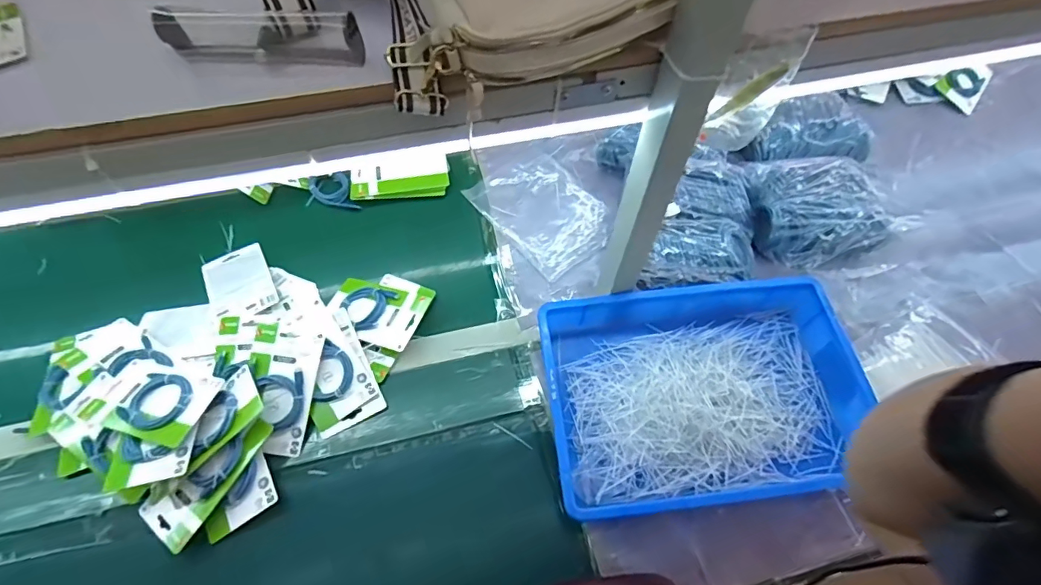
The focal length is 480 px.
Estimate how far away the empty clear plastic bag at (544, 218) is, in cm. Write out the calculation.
Edge pixels: (487, 178), (575, 266)
True size ≈ 23.6 cm
Apparent size = sqrt((575 - 487)^2 + (266 - 178)^2) = 124 px
Depth = focal length * true size / apparent size = 480 * 23.6 / 124 = 91.4 cm
